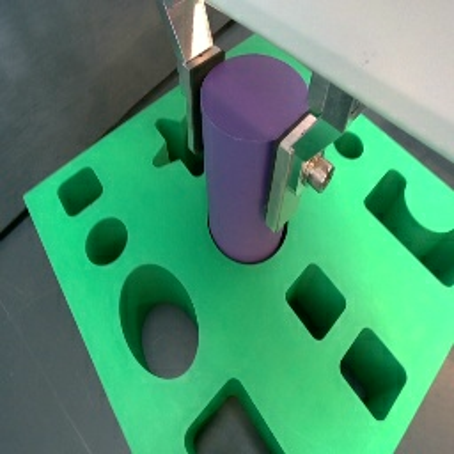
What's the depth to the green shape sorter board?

150 mm.

